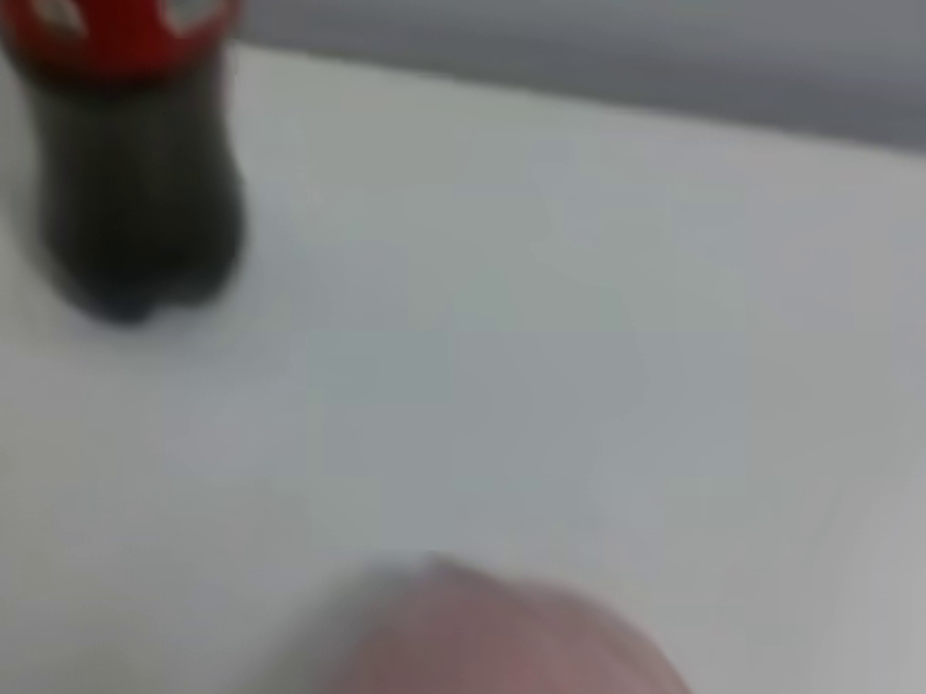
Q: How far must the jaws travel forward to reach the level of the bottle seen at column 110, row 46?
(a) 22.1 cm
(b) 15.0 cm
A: (a)
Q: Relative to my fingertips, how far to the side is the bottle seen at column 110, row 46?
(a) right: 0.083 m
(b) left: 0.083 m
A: (b)
